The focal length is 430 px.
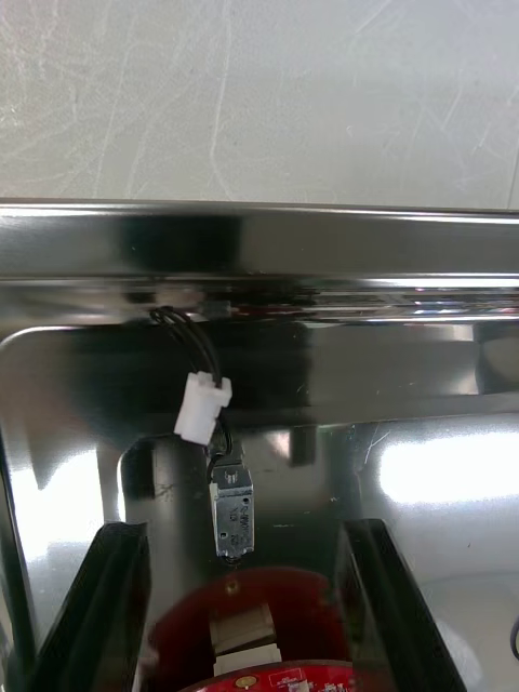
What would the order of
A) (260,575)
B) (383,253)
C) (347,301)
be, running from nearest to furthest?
(383,253)
(347,301)
(260,575)

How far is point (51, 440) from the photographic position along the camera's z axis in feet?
0.35

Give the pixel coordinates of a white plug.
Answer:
(202, 408)

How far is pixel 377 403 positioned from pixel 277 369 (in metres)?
0.03

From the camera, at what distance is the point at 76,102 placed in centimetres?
8.6

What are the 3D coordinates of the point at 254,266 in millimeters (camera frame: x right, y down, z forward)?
(1, -12, 71)

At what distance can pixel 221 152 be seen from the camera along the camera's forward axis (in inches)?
3.69

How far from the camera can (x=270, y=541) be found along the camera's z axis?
0.13 metres

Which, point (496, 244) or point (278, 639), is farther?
point (278, 639)

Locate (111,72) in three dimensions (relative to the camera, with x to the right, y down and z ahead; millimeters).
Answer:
(-28, -54, 86)

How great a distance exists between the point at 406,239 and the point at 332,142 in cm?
3.7

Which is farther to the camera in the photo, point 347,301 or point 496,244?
point 347,301

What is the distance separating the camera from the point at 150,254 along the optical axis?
0.224ft

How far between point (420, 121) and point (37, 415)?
0.12 metres

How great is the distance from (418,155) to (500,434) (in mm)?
87

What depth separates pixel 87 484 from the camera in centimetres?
11.3

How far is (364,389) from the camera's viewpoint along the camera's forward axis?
0.12 m

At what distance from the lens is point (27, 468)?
0.11 metres
